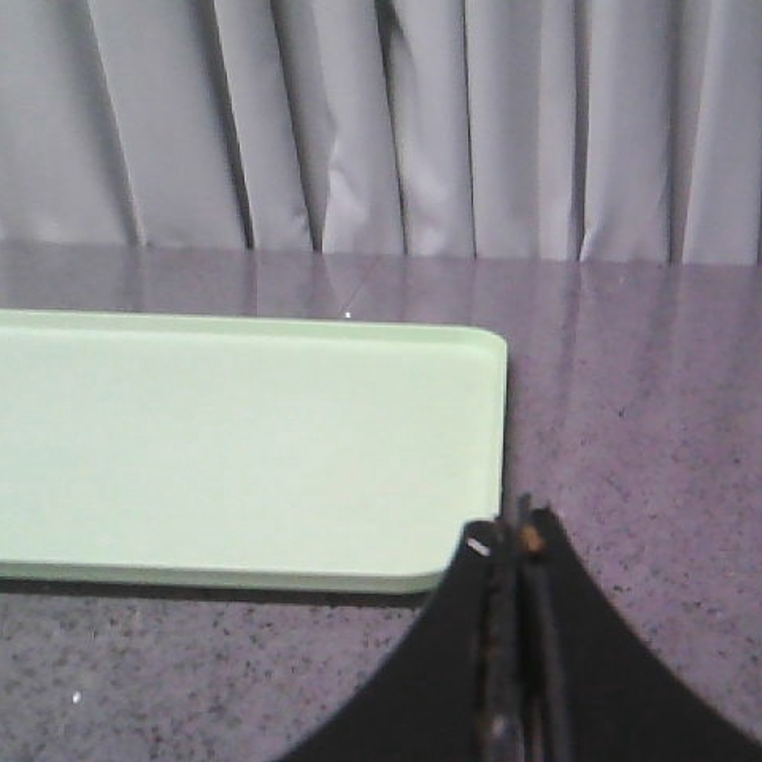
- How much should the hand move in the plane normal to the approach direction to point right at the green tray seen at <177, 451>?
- left by 6.1 inches / down by 3.8 inches
